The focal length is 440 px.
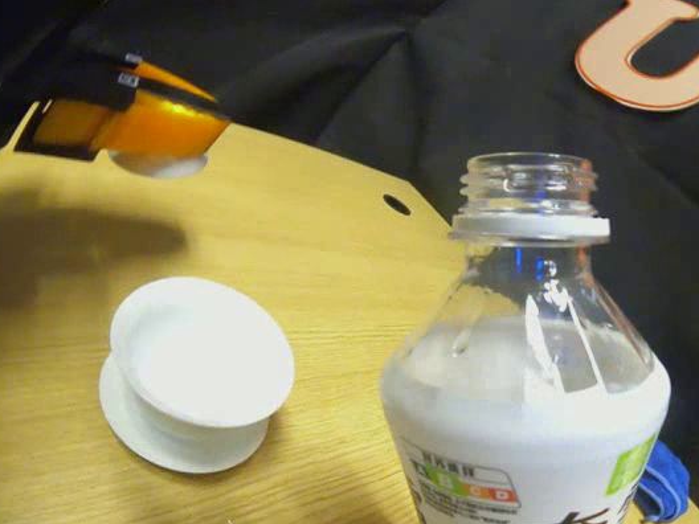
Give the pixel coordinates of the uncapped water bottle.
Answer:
[526,466]

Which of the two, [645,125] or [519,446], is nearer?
[519,446]

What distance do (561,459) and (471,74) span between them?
721 millimetres

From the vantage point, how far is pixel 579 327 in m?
0.06

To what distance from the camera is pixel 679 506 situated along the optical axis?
26.1 centimetres

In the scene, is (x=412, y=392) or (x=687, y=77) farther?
(x=687, y=77)

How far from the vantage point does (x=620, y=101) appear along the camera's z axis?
474 mm

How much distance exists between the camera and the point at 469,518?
61 mm

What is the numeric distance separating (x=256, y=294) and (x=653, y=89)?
0.57 m

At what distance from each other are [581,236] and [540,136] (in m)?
0.58

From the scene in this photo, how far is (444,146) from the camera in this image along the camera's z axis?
68.5 cm

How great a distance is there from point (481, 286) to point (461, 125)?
65.4cm

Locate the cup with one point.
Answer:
(201, 357)

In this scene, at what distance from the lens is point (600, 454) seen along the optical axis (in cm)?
5.0

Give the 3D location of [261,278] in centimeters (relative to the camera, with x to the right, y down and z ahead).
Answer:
(-8.7, 1.5, 41.4)

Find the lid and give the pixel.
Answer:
[162, 163]

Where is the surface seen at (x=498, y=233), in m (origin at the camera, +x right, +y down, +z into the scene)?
(0.026, -0.006, 0.073)

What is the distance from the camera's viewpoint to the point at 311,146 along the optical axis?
0.85 meters

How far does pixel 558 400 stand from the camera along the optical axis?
0.06m

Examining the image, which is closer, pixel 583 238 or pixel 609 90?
pixel 583 238
